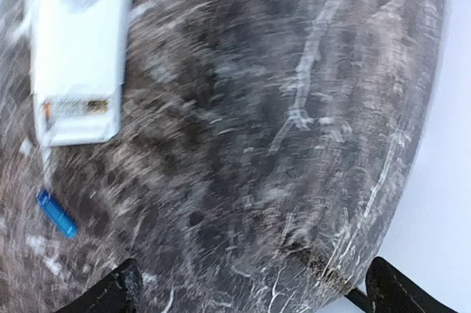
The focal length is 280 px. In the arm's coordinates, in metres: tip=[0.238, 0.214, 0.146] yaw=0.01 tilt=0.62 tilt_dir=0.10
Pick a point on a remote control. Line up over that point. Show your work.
Remote control: at (81, 37)
Going straight down, the gripper lands at: (148, 148)
Offset right in the picture ≈ -0.035 m
Offset up in the picture ≈ 0.085 m
Picture right, in the arm's axes = (cos(yaw), sin(yaw)) = (cos(0.01), sin(0.01)) = (1.000, 0.010)
Picture up, in the arm's axes = (-sin(yaw), cos(yaw)) = (-0.010, 1.000)
Move = offset right * picture right + offset up * picture up = -0.035 * (1.000, 0.010) + 0.085 * (-0.010, 1.000) = (-0.036, 0.085) m
Goal = tip + move = (0.238, 0.214) + (-0.036, 0.085) = (0.202, 0.299) m
Length of the move = sqrt((-0.036)^2 + 0.085^2) = 0.092 m
Already lined up (within 0.02 m)? 0.092 >= 0.02, so no
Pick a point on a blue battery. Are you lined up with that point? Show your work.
Blue battery: at (57, 214)
Going straight down, the gripper lands at: (148, 148)
Offset right in the picture ≈ -0.081 m
Offset up in the picture ≈ -0.030 m
Picture right, in the arm's axes = (cos(yaw), sin(yaw)) = (cos(0.01), sin(0.01)) = (1.000, 0.010)
Picture up, in the arm's axes = (-sin(yaw), cos(yaw)) = (-0.010, 1.000)
Move = offset right * picture right + offset up * picture up = -0.081 * (1.000, 0.010) + (-0.030) * (-0.010, 1.000) = (-0.081, -0.031) m
Goal = tip + move = (0.238, 0.214) + (-0.081, -0.031) = (0.157, 0.183) m
Length of the move = sqrt((-0.081)^2 + (-0.031)^2) = 0.087 m
Lined up (within 0.02 m)? 0.087 >= 0.02, so no
